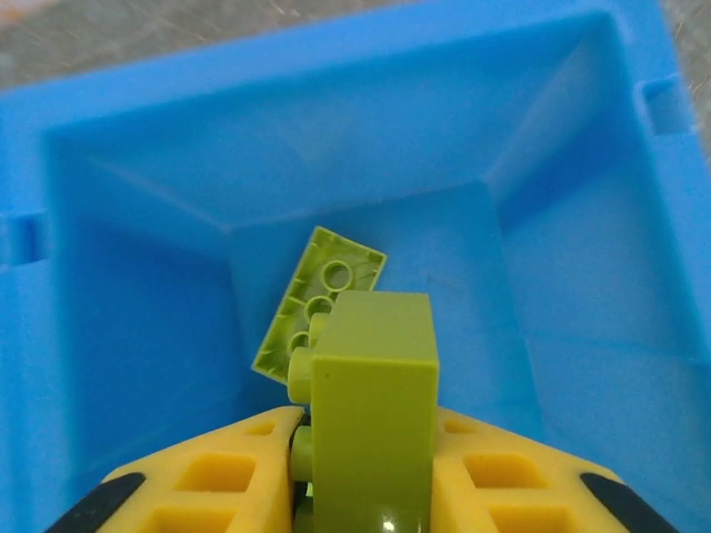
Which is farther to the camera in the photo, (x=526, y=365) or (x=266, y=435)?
(x=526, y=365)

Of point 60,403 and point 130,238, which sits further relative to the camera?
point 130,238

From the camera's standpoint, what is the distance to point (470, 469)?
6.8 cm

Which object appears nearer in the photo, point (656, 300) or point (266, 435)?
point (266, 435)

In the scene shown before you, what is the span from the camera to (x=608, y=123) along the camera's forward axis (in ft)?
0.335

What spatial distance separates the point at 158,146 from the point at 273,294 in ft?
0.321

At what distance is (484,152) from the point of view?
16.0 cm

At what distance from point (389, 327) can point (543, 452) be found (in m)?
0.032

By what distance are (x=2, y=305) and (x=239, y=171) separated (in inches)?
2.82

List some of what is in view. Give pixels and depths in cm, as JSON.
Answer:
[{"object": "olive-green lego", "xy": [372, 389], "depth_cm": 6.5}]

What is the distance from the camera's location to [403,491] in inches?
2.70

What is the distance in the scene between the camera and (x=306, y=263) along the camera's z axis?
0.180 m

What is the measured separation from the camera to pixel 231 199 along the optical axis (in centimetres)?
16.3

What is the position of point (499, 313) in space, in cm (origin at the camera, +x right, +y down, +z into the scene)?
(6.2, 2.3, 19.2)

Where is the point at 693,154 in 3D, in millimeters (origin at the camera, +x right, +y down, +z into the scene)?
(70, -23, 91)

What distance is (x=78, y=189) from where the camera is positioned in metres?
0.108

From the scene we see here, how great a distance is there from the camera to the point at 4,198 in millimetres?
98

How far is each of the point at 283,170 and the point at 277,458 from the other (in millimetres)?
100
